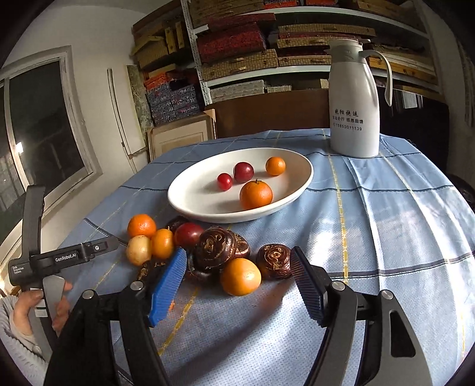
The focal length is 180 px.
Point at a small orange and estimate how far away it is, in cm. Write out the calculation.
Location: (274, 165)
Endpoints: (265, 166), (285, 166)
Apparent size = 285 - 265 = 20 px
True size: about 3.8 cm
Distance = focal length * true size / apparent size = 180 * 3.8 / 20 = 34.2 cm
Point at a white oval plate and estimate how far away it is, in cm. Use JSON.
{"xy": [195, 194], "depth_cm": 33.8}
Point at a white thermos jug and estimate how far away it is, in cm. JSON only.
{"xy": [352, 89], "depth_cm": 29.4}
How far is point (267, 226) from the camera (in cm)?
24.2
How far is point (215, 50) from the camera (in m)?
0.876
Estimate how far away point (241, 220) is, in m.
0.226
